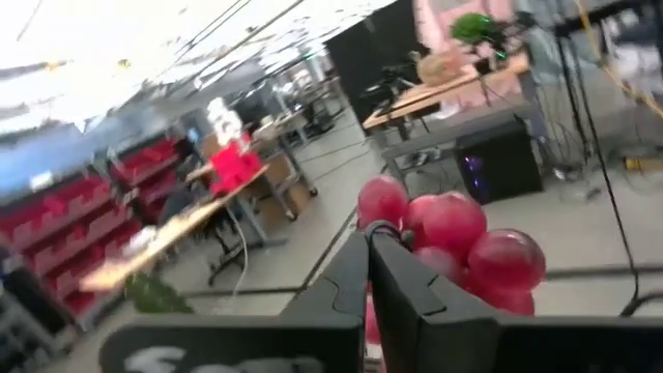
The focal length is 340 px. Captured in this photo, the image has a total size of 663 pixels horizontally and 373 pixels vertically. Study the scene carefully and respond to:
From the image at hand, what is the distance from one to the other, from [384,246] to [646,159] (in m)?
2.73

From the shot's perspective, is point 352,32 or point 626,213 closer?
point 626,213

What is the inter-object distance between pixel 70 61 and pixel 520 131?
4.78m

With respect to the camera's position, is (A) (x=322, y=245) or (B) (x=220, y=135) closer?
(A) (x=322, y=245)

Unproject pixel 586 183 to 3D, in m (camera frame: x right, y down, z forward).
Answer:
(1.651, -0.029, 2.155)

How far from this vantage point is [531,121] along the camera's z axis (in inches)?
89.74

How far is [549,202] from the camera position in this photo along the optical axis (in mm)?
2169

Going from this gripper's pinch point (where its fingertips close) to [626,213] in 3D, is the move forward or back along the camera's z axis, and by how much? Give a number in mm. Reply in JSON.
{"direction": "forward", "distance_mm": 1685}

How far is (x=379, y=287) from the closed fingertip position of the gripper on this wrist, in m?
0.03

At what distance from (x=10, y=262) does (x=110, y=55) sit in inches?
103.13

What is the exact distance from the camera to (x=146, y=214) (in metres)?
4.33

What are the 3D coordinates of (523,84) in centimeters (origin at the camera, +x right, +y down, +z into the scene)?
(130.3, -71.0, 226.9)

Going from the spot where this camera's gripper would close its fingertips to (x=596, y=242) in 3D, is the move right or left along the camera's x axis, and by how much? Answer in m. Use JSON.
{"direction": "right", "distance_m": 1.351}

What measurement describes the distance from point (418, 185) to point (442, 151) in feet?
1.48

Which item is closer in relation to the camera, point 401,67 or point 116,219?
point 401,67

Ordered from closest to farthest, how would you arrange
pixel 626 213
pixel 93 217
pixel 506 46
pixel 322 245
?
pixel 626 213, pixel 506 46, pixel 322 245, pixel 93 217

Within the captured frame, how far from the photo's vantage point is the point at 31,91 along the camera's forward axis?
3.90m

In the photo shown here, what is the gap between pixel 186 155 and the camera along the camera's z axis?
460.1cm

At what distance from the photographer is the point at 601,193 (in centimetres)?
202.1

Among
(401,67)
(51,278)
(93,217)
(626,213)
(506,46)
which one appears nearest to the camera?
(626,213)

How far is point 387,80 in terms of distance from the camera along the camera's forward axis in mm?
2804

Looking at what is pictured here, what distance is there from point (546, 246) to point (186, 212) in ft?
9.30

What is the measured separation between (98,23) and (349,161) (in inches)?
134.88

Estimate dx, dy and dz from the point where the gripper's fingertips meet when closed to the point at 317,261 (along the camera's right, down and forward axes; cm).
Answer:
(-13.9, 59.8, 271.4)

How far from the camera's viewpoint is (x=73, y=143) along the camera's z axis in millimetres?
4325

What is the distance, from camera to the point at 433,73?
2415mm

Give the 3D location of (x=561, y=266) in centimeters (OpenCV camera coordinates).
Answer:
(116.1, 39.7, 168.0)
